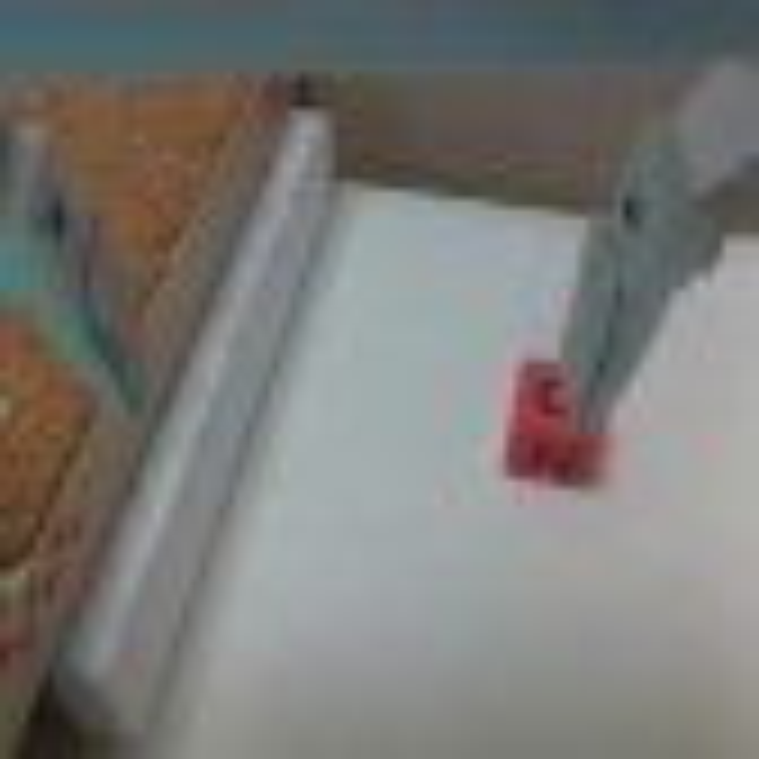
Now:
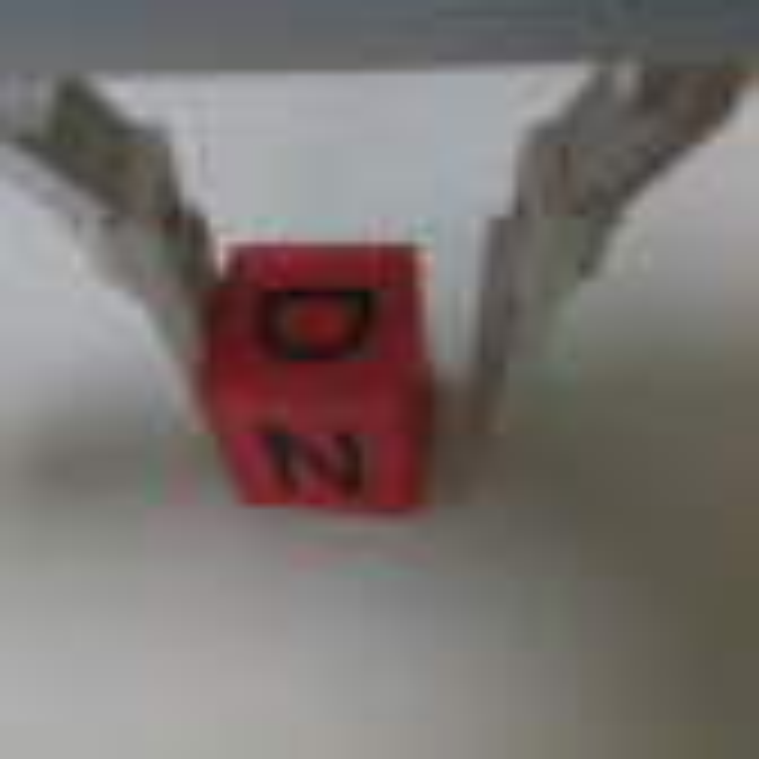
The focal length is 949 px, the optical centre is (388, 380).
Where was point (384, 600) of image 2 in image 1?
[582, 540]
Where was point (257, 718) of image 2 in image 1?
[528, 582]
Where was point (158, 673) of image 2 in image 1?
[481, 557]
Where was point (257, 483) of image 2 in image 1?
[526, 478]
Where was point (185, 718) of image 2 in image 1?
[496, 577]
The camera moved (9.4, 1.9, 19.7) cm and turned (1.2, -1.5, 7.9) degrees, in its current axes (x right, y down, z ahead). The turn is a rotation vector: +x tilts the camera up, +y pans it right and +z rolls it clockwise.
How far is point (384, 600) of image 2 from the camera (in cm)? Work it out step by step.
Same point in image 1: (582, 540)
Lens distortion: small
Without the rotation = (582, 540) rotated by (-1.2, 1.5, -7.9) degrees = (630, 531)
Parallax in x = 630 − 384 = 246 px
Pixels from centre = 630 − 388 = 242 px
Depth = (focal length × move right − pixels from centre × move ahead) ÷ parallax = (949 × 9.4 − 242 × 19.7) ÷ 246 = (8920.6 − 4767.4) ÷ 246 = 4153.2 ÷ 246 = 16.9 cm
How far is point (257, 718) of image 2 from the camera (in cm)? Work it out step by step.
Same point in image 1: (528, 582)
Lens distortion: small
Without the rotation = (528, 582) rotated by (-1.2, 1.5, -7.9) degrees = (582, 581)
Parallax in x = 582 − 257 = 325 px
Pixels from centre = 582 − 388 = 194 px
Depth = (focal length × move right − pixels from centre × move ahead) ÷ parallax = (949 × 9.4 − 194 × 19.7) ÷ 325 = (8920.6 − 3821.8) ÷ 325 = 5098.8 ÷ 325 = 15.7 cm
